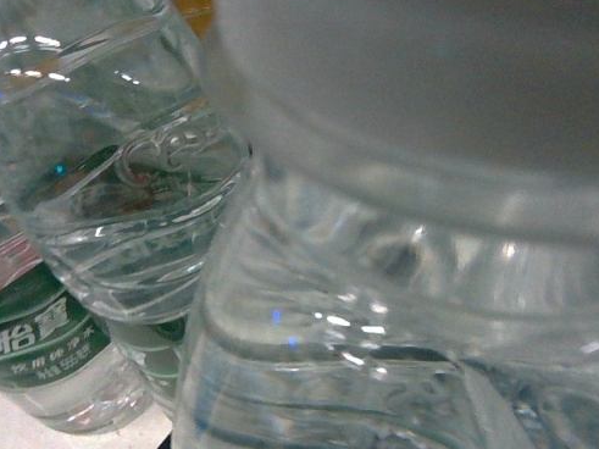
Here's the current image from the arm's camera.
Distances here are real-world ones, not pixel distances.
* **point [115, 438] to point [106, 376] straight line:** 0.041 metres
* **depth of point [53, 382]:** 0.195 metres
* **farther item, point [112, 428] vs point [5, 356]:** Point [112, 428]
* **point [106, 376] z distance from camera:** 0.215 metres
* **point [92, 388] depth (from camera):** 0.216 metres
